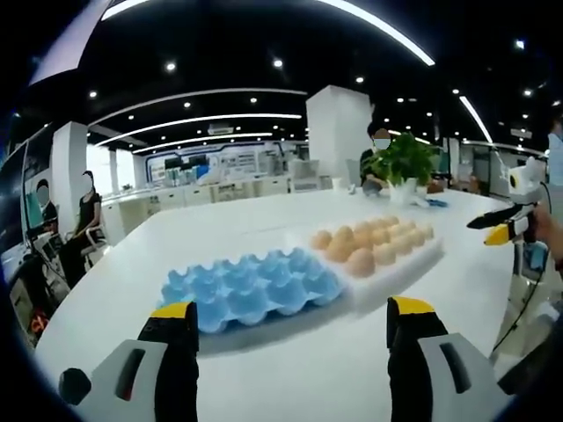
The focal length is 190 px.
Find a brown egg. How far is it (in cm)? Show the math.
Location: (319, 242)
Edges: (313, 248), (329, 232)
Apparent span = √((329 − 313)² + (248 − 232)²) = 23 px
True span ≈ 4.1 cm
Depth = focal length × true span ÷ apparent span = 190 × 4.1 ÷ 23 = 33.9 cm
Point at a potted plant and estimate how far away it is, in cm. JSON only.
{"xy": [403, 164], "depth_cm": 67.4}
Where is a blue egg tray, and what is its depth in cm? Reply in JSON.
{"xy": [243, 290], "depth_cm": 21.2}
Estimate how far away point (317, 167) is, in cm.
327.7
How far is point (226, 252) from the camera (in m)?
0.40
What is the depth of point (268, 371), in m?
0.13
